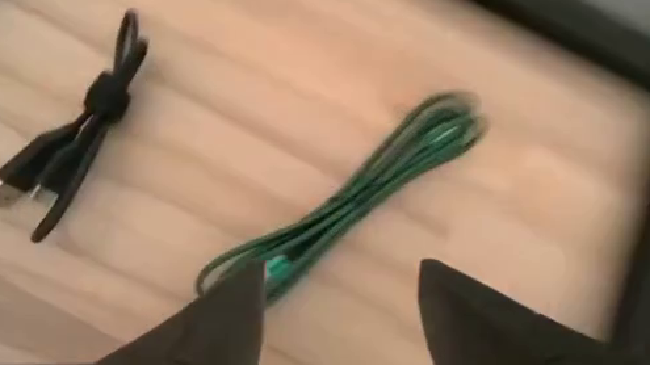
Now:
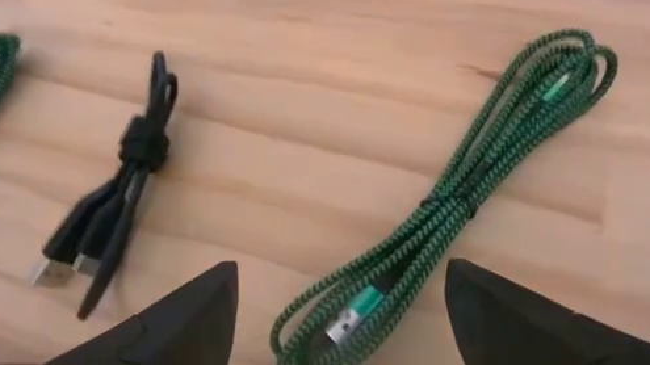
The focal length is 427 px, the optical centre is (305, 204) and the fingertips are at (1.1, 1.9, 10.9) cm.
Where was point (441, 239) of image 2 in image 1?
[339, 229]
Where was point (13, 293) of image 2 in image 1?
out of view
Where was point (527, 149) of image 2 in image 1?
[412, 176]
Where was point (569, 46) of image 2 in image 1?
[459, 106]
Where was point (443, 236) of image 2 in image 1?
[340, 227]
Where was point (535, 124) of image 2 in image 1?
[421, 159]
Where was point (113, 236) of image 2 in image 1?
[74, 178]
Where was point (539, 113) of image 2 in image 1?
[426, 152]
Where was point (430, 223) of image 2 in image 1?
[333, 216]
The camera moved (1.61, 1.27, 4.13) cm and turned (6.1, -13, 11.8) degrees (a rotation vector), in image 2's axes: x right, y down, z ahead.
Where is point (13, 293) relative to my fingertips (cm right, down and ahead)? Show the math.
Same point in image 1: out of view, so can't triangulate
Depth by eye: about 18.5 cm
Right of the camera: about -12.8 cm
Down from the camera: about 3.9 cm
Offset = (right, down, depth) - fingertips = (-12.8, 3.9, 18.5) - (1.1, 1.9, 10.9) = (-13.9, 2.0, 7.6) cm
Between the fingers? no
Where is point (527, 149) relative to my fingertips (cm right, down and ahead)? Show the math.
Same point in image 1: (412, 176)
Lens distortion: small
With the camera's turn undone = (412, 176) rotated by (-6.1, 13, -11.8) degrees = (518, 187)
Parallax in y = 187 - 149 = 38 px
Pixels from centre = 187 - 204 = -17 px
Depth = (focal length * move down - pixels from centre * move ahead) / parallax = (427 * 1.27 - (-17) * 4.13) / 38 = (542.29 - (-70.21)) / 38 = 612.5 / 38 = 16.1 cm
Right of the camera = (x - centre x) * depth / focal length = (527 - 305) * 16.1 / 427 = 8.4 cm
Down from the camera = (y - centre y) * depth / focal length = (149 - 204) * 16.1 / 427 = -2.1 cm
Offset = (right, down, depth) - fingertips = (8.4, -2.1, 16.1) - (1.1, 1.9, 10.9) = (7.3, -4.0, 5.2) cm
Between the fingers? no
